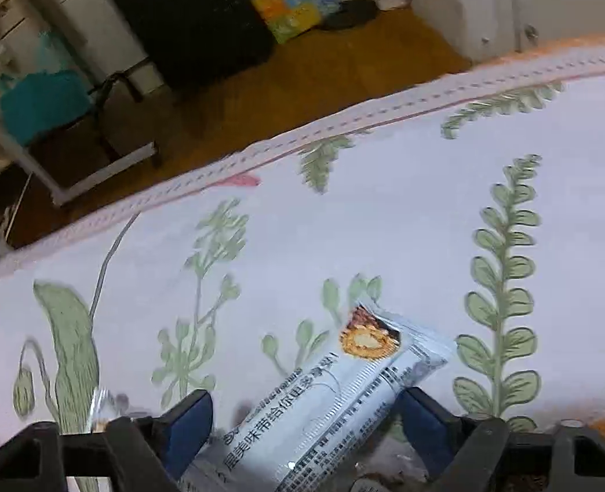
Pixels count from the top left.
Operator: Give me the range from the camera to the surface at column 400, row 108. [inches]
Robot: 10.3 inches.
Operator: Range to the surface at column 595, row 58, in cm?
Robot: 23.3 centimeters.
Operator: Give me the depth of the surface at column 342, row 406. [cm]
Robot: 11.5 centimeters.
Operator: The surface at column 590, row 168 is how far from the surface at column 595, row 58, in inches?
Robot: 4.9 inches.
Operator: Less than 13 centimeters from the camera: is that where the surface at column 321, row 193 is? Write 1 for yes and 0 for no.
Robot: 0
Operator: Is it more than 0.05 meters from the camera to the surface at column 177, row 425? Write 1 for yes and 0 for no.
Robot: 1
